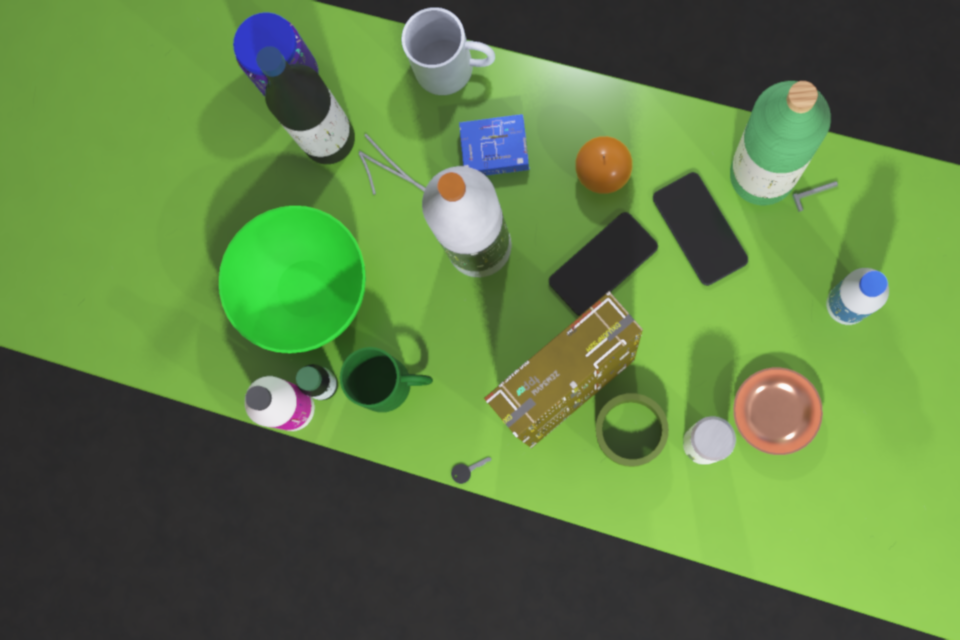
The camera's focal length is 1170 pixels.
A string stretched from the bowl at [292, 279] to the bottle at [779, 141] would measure 0.68 meters.
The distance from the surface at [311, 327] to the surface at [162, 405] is 0.95 meters.
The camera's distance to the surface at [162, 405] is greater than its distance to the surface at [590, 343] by 1.15 meters.
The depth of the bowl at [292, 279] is 1.61 meters.
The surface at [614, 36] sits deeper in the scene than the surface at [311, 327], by 0.85 meters.
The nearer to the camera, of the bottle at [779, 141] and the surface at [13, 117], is the bottle at [779, 141].
